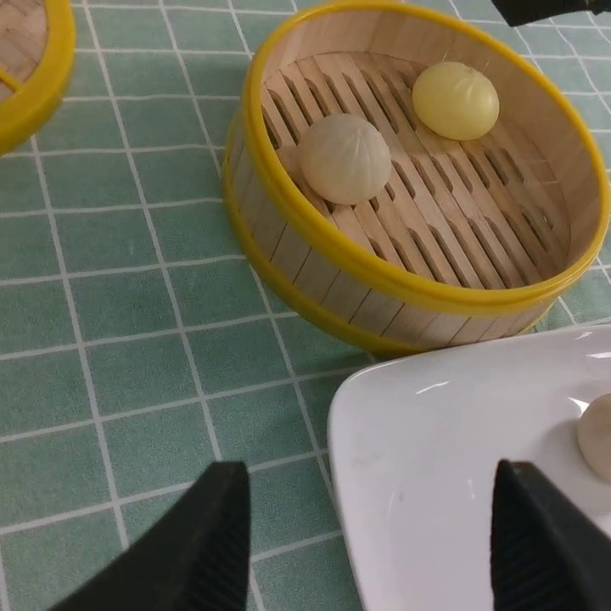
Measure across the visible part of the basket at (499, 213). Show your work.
True size ≈ 20.4 cm
Edge pixels: (250, 66), (556, 295)
Size in the image = sqrt((556 - 250)^2 + (295 - 66)^2) = 382 px
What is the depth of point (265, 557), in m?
0.344
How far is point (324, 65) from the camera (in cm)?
49.3
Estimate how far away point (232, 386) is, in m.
0.384
